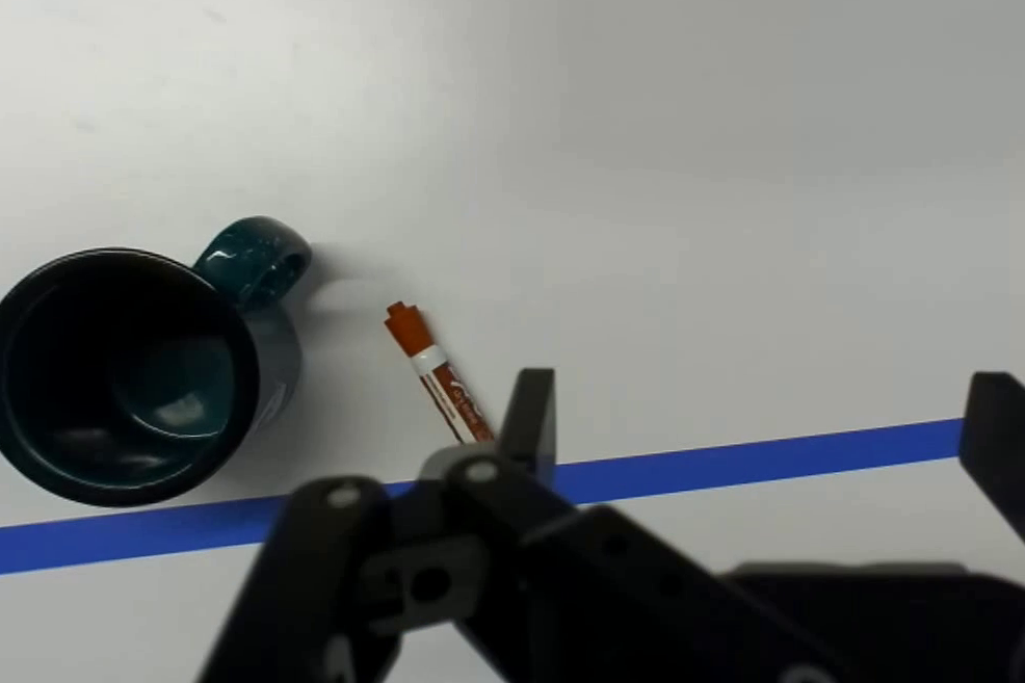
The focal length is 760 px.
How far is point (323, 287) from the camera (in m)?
0.40
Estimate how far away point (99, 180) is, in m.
0.38
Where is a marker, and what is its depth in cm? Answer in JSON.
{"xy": [404, 322], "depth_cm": 40.6}
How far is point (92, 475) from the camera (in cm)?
31.1
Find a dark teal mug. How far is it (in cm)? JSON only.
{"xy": [140, 348], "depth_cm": 37.8}
